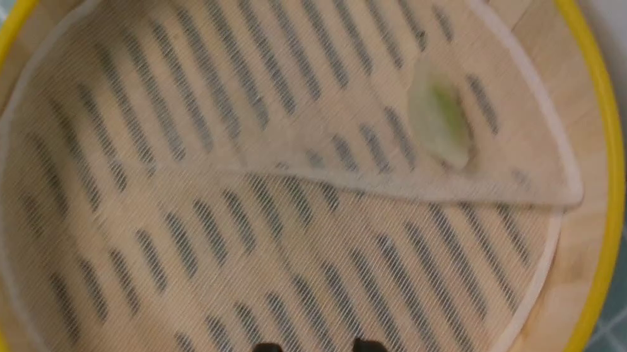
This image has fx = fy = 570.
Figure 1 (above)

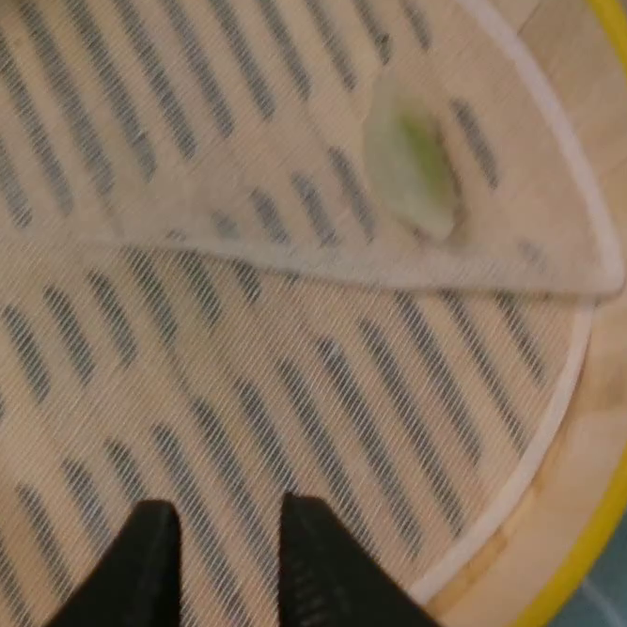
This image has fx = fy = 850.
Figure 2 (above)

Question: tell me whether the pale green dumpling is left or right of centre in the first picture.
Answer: right

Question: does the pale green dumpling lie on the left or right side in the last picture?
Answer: right

